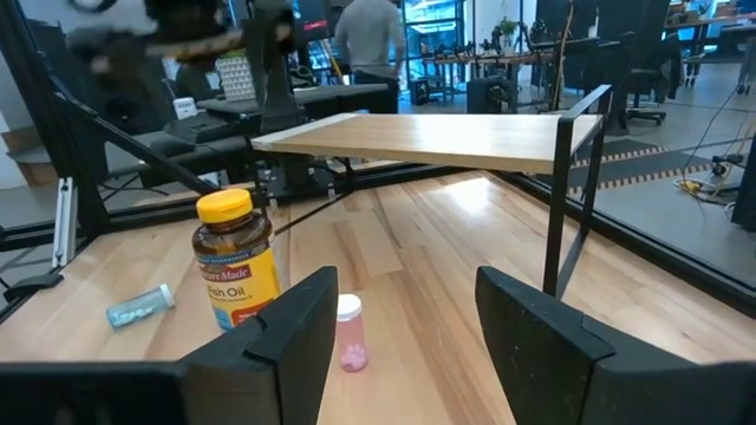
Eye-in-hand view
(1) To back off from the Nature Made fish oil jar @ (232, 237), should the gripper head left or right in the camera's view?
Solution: Right.
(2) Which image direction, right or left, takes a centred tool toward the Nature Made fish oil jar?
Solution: Left.
